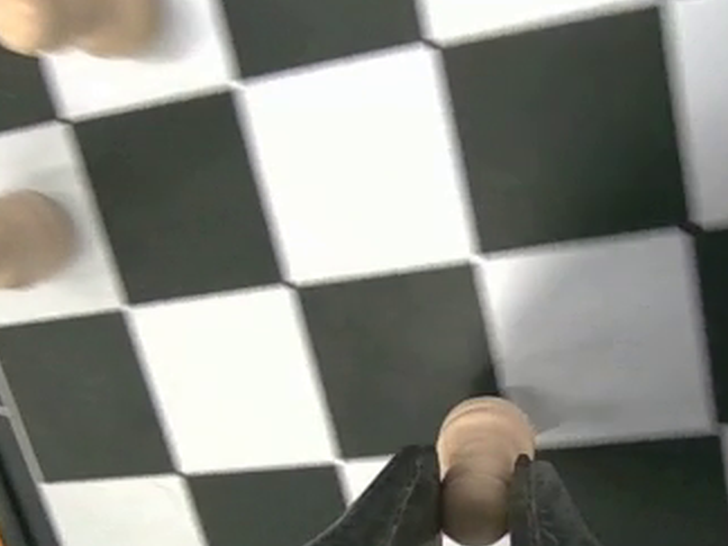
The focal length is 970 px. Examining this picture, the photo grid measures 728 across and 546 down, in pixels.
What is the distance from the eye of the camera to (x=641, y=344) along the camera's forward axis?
15.8cm

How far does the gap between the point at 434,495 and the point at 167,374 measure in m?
0.084

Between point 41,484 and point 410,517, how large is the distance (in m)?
0.129

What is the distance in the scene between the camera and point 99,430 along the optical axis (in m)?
0.204

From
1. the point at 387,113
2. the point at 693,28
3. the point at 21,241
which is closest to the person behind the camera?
the point at 693,28

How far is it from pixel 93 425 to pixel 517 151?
106mm

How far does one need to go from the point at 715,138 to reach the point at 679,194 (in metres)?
0.010

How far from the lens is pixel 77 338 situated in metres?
0.200

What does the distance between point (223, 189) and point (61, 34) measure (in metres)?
0.036

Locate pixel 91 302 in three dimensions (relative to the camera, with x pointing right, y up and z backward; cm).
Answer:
(-5.1, -0.6, -19.6)

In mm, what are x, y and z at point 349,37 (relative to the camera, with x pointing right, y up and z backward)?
(-2, 38, -162)

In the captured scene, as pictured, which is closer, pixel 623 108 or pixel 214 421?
pixel 623 108

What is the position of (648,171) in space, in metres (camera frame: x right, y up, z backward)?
(0.045, 0.016, -0.150)

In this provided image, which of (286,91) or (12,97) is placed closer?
(286,91)

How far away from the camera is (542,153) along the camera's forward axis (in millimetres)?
155

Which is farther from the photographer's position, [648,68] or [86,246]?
[86,246]

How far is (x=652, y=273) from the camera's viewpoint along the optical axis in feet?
0.505

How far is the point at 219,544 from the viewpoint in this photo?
20.2 cm

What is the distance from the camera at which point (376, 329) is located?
0.175 metres

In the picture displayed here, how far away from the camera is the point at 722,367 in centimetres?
15.4

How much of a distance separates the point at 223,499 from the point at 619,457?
8.1 cm

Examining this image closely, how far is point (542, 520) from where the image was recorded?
0.105 m

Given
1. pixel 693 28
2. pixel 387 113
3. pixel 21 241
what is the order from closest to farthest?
pixel 693 28 < pixel 387 113 < pixel 21 241
